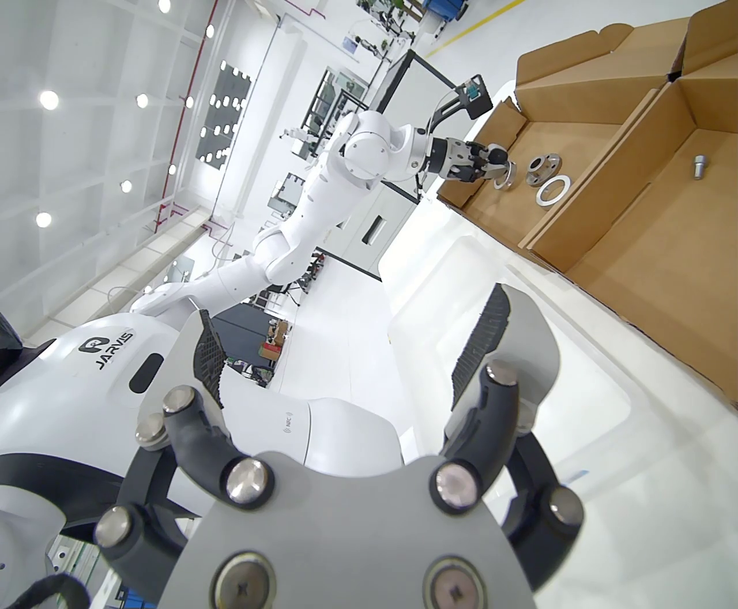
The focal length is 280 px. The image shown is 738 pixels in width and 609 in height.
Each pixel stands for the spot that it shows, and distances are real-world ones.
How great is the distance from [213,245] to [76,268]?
7.729 ft

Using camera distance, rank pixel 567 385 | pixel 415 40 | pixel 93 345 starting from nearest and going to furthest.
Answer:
pixel 567 385, pixel 93 345, pixel 415 40

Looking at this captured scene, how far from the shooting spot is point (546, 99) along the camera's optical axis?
16.69 inches

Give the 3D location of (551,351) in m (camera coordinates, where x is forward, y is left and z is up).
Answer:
(0.077, -0.058, -0.016)

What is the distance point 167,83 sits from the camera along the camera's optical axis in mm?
4645

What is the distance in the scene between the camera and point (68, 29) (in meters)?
2.87

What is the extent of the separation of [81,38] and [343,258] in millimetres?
4992

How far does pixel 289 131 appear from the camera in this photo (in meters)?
5.40

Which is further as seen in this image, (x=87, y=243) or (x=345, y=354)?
(x=87, y=243)

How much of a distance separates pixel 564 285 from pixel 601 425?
16.2 centimetres

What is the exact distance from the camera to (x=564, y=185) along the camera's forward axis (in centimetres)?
36.8

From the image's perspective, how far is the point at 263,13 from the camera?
4.83 meters

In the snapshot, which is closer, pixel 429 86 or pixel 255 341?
pixel 429 86

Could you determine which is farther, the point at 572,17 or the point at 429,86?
the point at 572,17

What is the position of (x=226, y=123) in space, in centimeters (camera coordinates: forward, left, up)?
(557.2, 259.6, 352.9)

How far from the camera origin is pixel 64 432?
29.4 centimetres

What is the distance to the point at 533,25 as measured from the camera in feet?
6.33

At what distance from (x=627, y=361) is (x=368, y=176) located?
16.76 inches

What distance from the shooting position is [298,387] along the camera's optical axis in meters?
3.78

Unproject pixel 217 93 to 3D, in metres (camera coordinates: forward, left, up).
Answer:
(5.357, 2.689, 4.020)

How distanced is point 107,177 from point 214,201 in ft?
6.39

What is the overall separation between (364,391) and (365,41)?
6068mm

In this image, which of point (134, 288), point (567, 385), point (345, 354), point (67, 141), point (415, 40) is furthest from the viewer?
point (134, 288)
